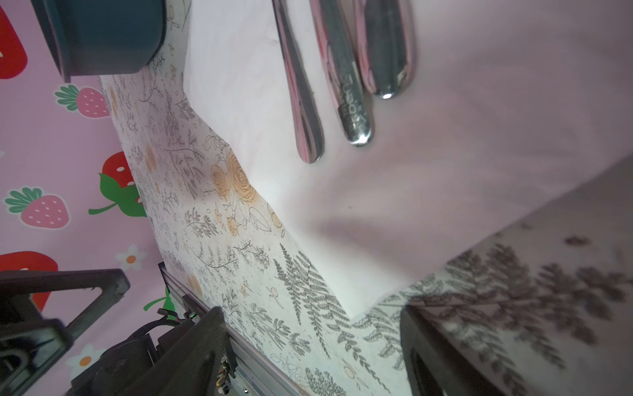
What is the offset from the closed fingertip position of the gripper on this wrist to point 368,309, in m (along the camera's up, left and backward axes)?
(-0.002, -0.027, -0.012)

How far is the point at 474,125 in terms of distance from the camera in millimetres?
61

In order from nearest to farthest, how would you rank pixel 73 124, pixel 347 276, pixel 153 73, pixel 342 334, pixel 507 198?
pixel 507 198
pixel 347 276
pixel 342 334
pixel 153 73
pixel 73 124

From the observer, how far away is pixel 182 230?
33.1 cm

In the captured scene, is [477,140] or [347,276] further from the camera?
[347,276]

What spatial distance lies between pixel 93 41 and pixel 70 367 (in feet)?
2.212

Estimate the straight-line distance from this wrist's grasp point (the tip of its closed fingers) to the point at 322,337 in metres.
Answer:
0.067

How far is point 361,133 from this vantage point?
0.084 metres

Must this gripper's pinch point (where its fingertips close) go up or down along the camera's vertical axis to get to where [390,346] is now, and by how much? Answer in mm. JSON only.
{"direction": "down", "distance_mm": 19}

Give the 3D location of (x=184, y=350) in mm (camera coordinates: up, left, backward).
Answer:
(-46, 40, -69)

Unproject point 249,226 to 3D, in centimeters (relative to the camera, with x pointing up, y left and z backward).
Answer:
(-2.5, 5.1, -17.7)

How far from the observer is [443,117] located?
65 millimetres

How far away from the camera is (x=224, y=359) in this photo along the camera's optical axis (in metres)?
0.310

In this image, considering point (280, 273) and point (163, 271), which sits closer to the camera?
point (280, 273)

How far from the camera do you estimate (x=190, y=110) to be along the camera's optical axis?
19.1cm

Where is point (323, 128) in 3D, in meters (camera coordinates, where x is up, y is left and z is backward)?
(0.026, -0.005, -0.096)

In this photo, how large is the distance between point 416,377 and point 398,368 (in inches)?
1.28

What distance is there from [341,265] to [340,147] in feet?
0.180

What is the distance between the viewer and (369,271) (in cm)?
10.0

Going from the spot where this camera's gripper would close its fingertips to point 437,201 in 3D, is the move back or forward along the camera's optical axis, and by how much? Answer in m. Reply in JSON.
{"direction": "back", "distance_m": 0.021}

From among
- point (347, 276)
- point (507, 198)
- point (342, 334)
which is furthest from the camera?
point (342, 334)

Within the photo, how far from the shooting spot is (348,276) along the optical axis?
109mm

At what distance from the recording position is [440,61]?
6.2 centimetres

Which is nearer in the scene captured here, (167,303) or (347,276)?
(347,276)

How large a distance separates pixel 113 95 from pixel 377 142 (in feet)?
1.728

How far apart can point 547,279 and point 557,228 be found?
0.58 inches

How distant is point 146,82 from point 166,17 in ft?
0.355
